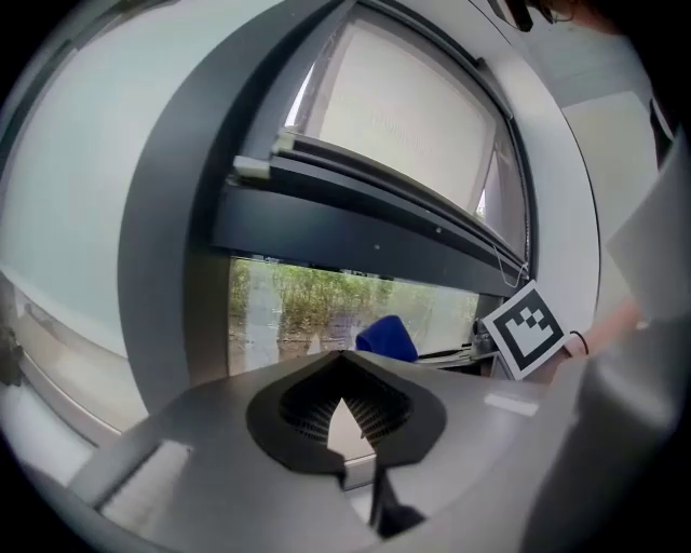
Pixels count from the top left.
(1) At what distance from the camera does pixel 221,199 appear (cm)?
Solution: approx. 12.8 cm
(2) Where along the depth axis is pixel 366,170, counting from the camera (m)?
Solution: approx. 0.164 m
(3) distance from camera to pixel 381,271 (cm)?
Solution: approx. 19.5 cm
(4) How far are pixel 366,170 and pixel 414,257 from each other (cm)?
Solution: approx. 12.7 cm
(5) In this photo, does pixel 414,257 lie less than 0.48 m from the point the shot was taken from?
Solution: yes
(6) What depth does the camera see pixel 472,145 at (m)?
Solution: approx. 0.486 m
